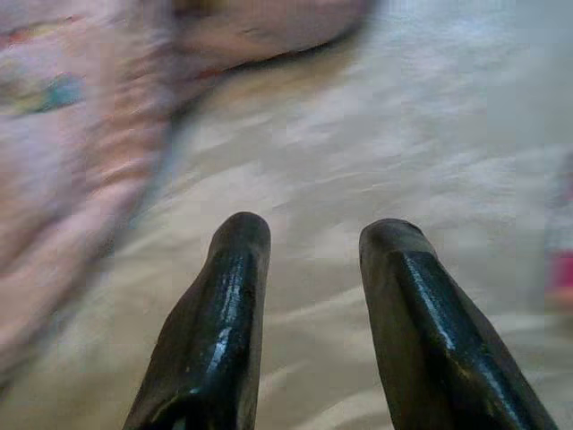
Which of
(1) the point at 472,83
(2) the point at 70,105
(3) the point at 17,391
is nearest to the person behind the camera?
(3) the point at 17,391

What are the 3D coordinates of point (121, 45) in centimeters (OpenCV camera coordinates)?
(-14.9, -15.1, 31.9)

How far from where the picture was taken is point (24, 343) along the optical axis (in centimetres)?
22.8

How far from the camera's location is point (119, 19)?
0.327m

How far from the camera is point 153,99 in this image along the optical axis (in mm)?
316

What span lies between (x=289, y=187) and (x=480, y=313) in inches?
9.95

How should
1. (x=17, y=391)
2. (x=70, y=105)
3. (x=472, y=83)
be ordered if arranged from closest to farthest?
(x=17, y=391), (x=70, y=105), (x=472, y=83)

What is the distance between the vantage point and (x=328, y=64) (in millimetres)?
430

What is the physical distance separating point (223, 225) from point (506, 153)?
1.101 feet

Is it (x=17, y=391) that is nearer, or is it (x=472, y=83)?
(x=17, y=391)

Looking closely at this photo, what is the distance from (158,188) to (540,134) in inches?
14.57

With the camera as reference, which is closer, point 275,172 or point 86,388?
point 86,388

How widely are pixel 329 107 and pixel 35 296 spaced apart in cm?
30.4

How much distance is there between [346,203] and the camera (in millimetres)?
301

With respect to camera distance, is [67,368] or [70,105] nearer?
[67,368]

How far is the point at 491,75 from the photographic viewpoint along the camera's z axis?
1.384 feet

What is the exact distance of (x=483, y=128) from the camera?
1.192 feet

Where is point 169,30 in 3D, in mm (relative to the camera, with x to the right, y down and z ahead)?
(-110, -169, 331)

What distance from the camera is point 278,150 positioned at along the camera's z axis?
339mm

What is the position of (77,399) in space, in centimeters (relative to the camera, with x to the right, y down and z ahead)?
(-13.0, 11.4, 22.0)

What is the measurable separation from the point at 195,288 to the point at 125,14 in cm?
34.3

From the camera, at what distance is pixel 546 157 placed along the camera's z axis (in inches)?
13.26

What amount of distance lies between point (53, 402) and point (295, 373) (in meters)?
0.149
